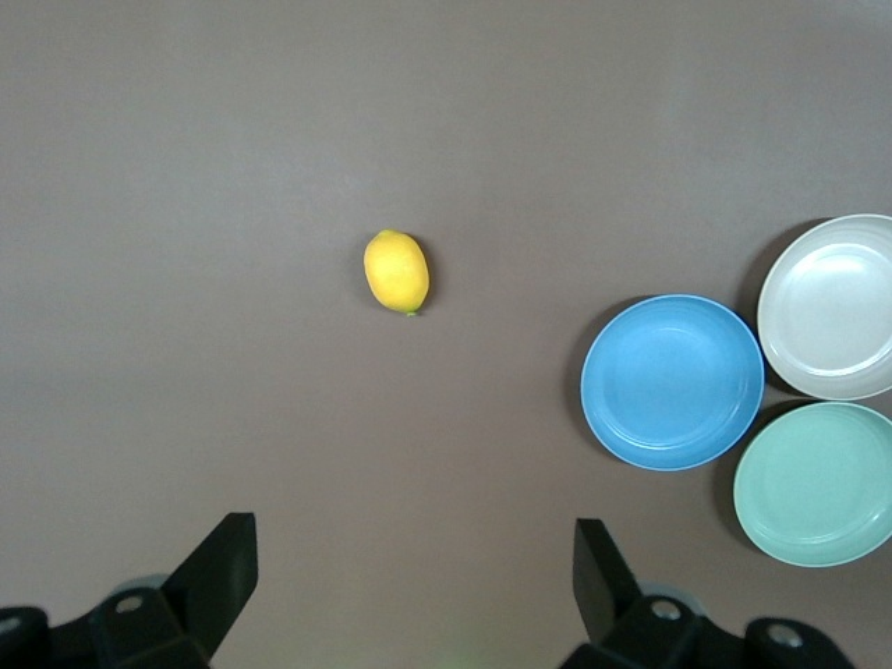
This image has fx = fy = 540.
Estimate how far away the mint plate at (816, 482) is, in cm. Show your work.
True size ≈ 19.2 cm
Edges: (811, 403), (811, 566)
Size in the image = 566 - 403 = 163 px
Distance from the camera = focal length × true size / size in the image = 540 × 19.2 / 163 = 63.6 cm
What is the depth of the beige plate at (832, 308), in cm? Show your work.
True size ≈ 19.0 cm
Edges: (824, 222), (824, 397)
Size in the image = 397 - 222 = 175 px
Distance from the camera = focal length × true size / size in the image = 540 × 19.0 / 175 = 58.6 cm
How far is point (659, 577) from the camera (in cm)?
64.7
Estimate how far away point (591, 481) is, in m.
0.631
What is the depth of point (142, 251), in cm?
60.5
